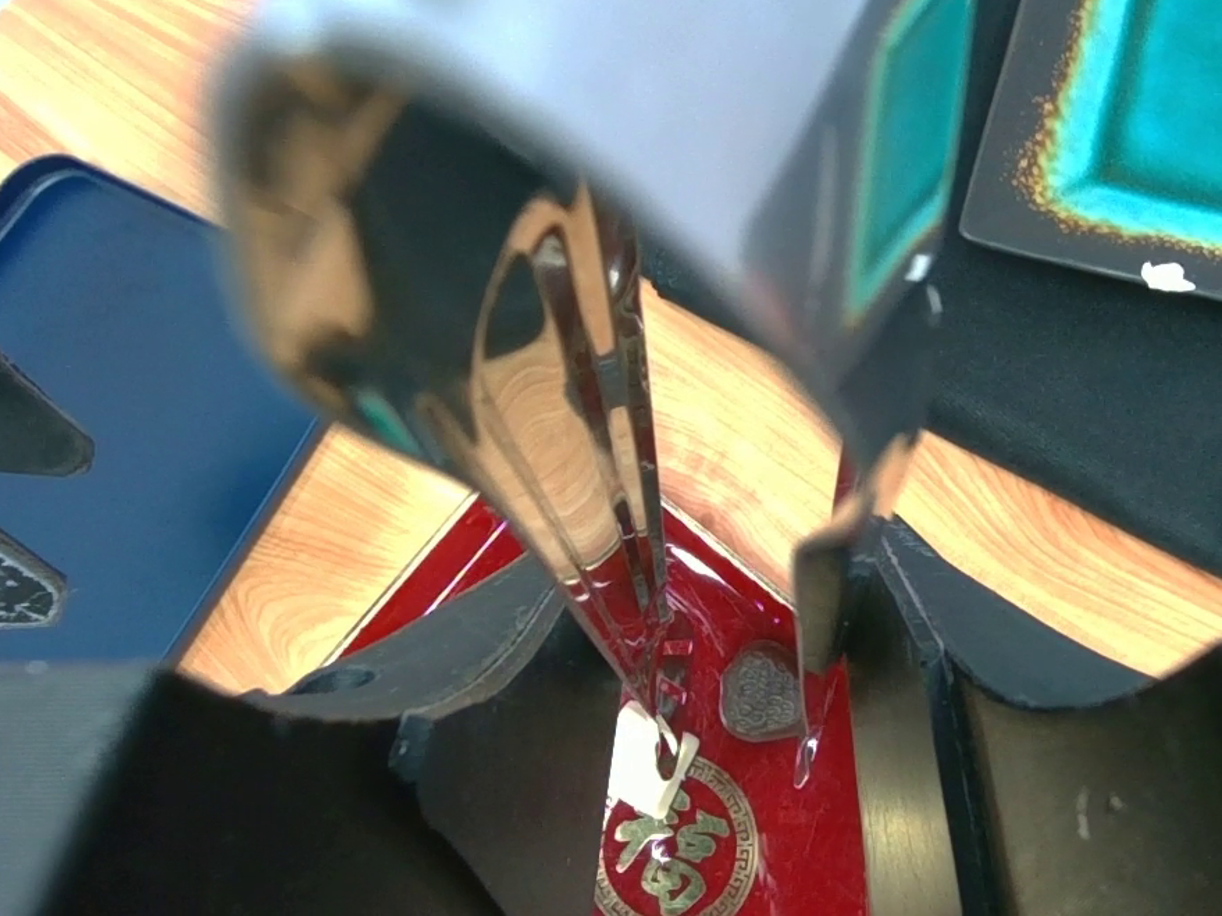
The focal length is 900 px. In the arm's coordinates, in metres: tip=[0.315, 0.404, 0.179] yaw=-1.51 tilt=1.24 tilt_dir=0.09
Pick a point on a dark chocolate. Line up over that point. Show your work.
Dark chocolate: at (762, 688)
Spot straight below the gripper: (779, 629)
Gap right in the image ≈ -0.005 m
Gap up in the image ≈ -0.019 m
Image right, in the arm's axes = (cos(yaw), sin(yaw)) = (cos(-1.51), sin(-1.51)) = (0.061, -0.998)
Image up, in the arm's axes = (-sin(yaw), cos(yaw)) = (0.998, 0.061)
Move = gap right × image right + gap up × image up = -0.005 × (0.061, -0.998) + (-0.019) × (0.998, 0.061) = (-0.019, 0.004) m
Goal = tip + move = (0.315, 0.404) + (-0.019, 0.004) = (0.296, 0.408) m
Distance to move = √((-0.019)² + 0.004²) = 0.019 m
Already lined up (within 0.02 m)? 0.019 < 0.02, so yes
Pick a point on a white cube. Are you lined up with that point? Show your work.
White cube: at (644, 762)
Spot straight below the gripper: (779, 629)
Gap right in the image ≈ -0.041 m
Gap up in the image ≈ -0.040 m
Image right, in the arm's axes = (cos(yaw), sin(yaw)) = (cos(-1.51), sin(-1.51)) = (0.061, -0.998)
Image up, in the arm's axes = (-sin(yaw), cos(yaw)) = (0.998, 0.061)
Move = gap right × image right + gap up × image up = -0.041 × (0.061, -0.998) + (-0.040) × (0.998, 0.061) = (-0.042, 0.038) m
Goal = tip + move = (0.315, 0.404) + (-0.042, 0.038) = (0.273, 0.442) m
Distance to move = √((-0.042)² + 0.038²) = 0.057 m
Lined up (within 0.02 m)? 0.057 ≥ 0.02, so no
